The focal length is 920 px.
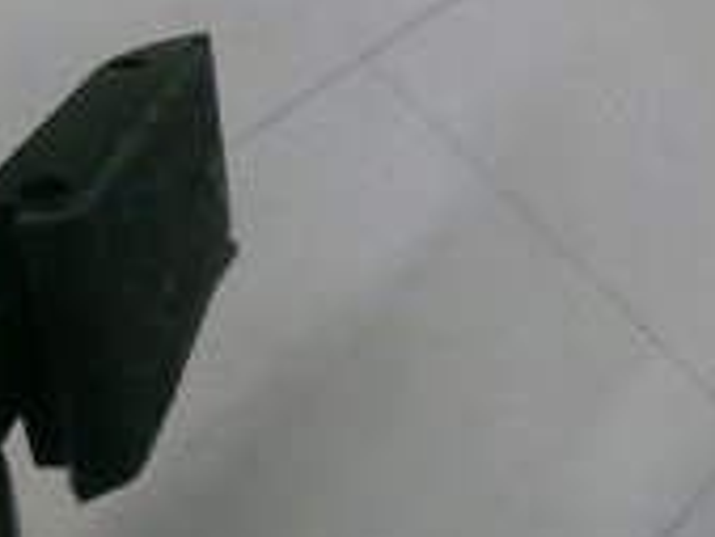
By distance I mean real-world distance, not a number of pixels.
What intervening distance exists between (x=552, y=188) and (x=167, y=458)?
0.249ft

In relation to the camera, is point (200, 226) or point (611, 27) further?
point (611, 27)

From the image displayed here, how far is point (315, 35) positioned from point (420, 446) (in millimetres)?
77

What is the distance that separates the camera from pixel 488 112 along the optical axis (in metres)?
0.163

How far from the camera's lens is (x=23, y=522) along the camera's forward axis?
0.133 metres

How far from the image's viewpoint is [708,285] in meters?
0.151

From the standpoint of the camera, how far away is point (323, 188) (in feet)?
0.510

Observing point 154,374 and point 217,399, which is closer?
point 154,374

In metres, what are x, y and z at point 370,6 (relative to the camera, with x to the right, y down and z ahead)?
(0.003, -0.050, 0.172)

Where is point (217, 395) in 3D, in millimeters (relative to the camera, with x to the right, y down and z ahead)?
(-20, 19, 141)

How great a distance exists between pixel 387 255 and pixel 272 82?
39 millimetres

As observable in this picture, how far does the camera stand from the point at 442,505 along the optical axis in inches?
5.33

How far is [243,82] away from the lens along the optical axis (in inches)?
6.45

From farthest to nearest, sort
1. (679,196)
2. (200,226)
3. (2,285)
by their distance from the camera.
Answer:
(679,196), (200,226), (2,285)

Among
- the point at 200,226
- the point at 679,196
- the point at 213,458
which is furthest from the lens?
the point at 679,196

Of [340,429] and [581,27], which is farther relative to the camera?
[581,27]

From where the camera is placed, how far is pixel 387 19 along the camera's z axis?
6.73 inches

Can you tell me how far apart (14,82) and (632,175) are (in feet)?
0.357

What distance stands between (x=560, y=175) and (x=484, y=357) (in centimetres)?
3.7

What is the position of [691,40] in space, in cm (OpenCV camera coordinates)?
(6.5, -4.5, 17.1)

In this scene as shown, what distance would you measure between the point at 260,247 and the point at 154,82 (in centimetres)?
5.7

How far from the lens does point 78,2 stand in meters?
0.169

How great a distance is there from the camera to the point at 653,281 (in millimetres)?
150
